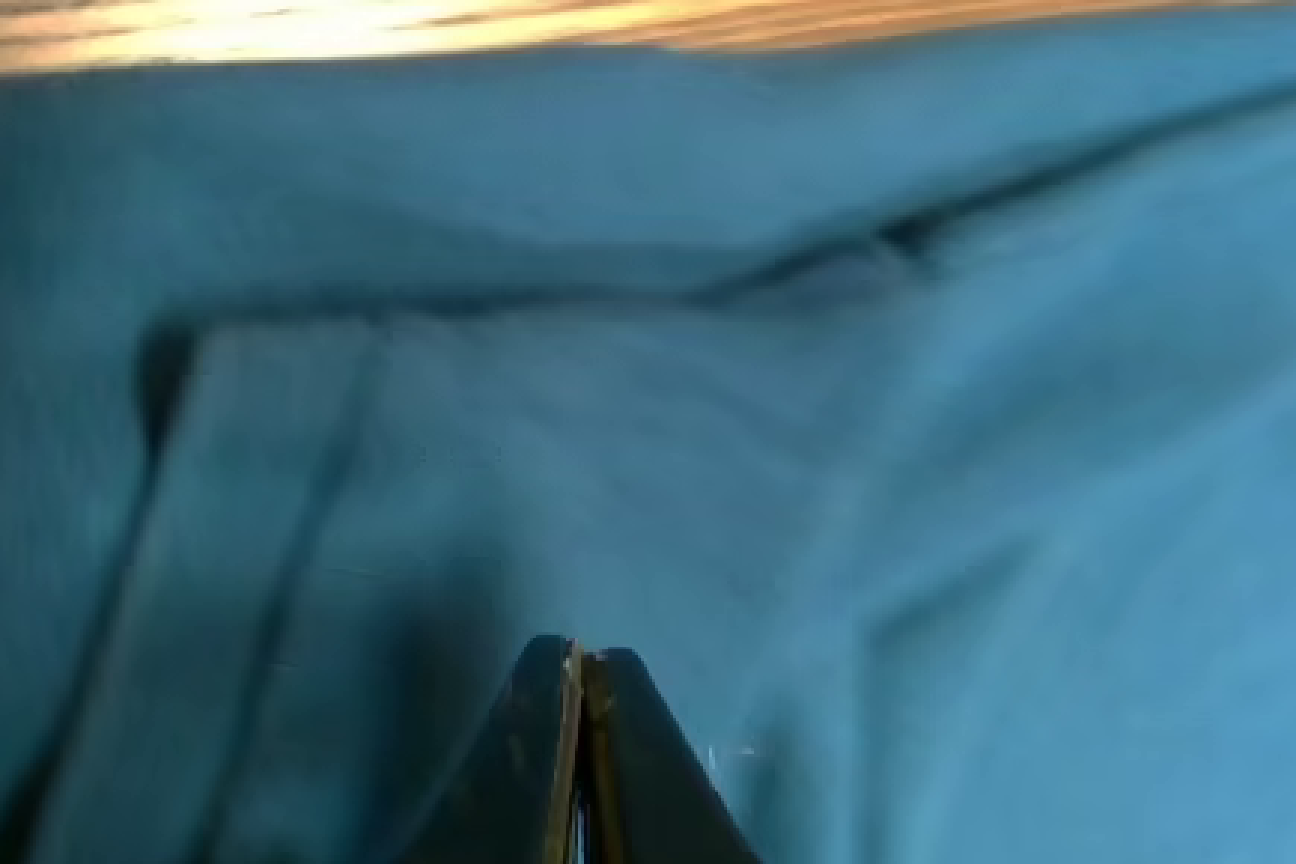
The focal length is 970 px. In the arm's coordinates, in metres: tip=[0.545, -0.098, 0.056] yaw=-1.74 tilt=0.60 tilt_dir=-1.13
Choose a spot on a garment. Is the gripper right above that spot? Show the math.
Garment: at (931, 379)
Spot straight below the gripper: (400, 526)
Error right in the image ≈ 0.107 m
Error up in the image ≈ 0.014 m
Image right, in the arm's axes = (cos(yaw), sin(yaw)) = (cos(-1.74), sin(-1.74)) = (-0.168, -0.986)
Image up, in the arm's axes = (-sin(yaw), cos(yaw)) = (0.986, -0.168)
Move = error right · image right + error up · image up = 0.107 · (-0.168, -0.986) + 0.014 · (0.986, -0.168) = (-0.004, -0.108) m
New position = tip + move = (0.545, -0.098) + (-0.004, -0.108) = (0.541, -0.206) m
Distance to move = √((-0.004)² + (-0.108)²) = 0.108 m
Lined up (within 0.02 m)? 0.108 ≥ 0.02, so no
